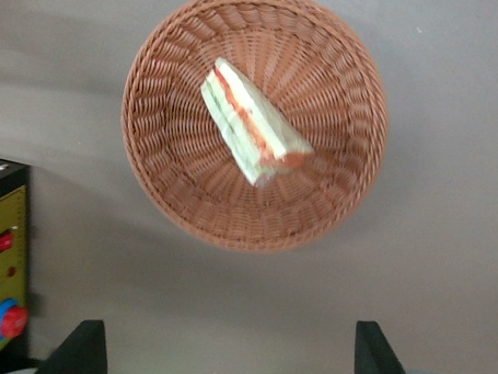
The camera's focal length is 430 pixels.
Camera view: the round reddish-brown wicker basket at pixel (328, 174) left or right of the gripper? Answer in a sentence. In this image, the round reddish-brown wicker basket sits on the gripper's right.
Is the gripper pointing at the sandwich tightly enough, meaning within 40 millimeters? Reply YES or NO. NO
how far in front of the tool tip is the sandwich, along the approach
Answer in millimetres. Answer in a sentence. The fingertips would draw even with the sandwich after a forward move of 272 millimeters.
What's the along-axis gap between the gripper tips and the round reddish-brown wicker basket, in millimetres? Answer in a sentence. Depth-wise, along the approach, the round reddish-brown wicker basket lies in front of the fingers by 362 millimeters.
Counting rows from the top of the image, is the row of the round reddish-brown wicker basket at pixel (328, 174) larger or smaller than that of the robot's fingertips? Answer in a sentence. The row number is smaller for the round reddish-brown wicker basket at pixel (328, 174).
